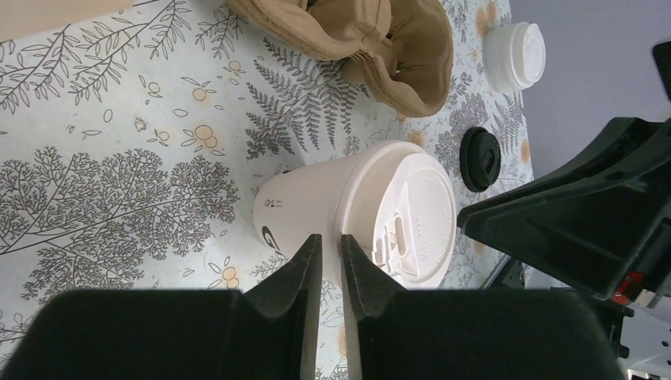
For the lid near [481, 150], what's the left/right correction for the gripper, in millimeters?
Answer: right 189 millimeters
Would the gripper still be short of the lid near [481, 150] after advancing 300 millimeters in the direction it points? True or false?
Answer: false
